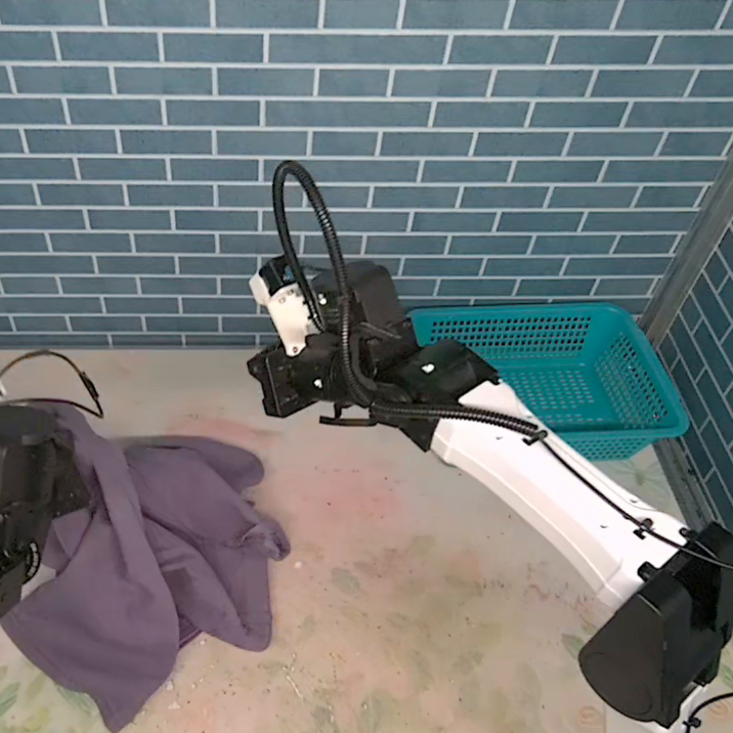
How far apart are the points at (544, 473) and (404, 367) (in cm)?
13.4
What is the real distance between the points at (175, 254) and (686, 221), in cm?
74.7
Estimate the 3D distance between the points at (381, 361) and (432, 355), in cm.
4.2
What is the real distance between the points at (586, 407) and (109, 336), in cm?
77.2
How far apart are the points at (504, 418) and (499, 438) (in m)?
0.019
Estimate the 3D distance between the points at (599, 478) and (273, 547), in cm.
45.2
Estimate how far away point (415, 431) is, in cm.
59.0
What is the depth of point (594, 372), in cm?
120.1
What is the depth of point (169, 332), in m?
1.255
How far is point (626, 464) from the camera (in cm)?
110.3
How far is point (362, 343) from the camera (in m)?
0.618
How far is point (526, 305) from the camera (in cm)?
117.6
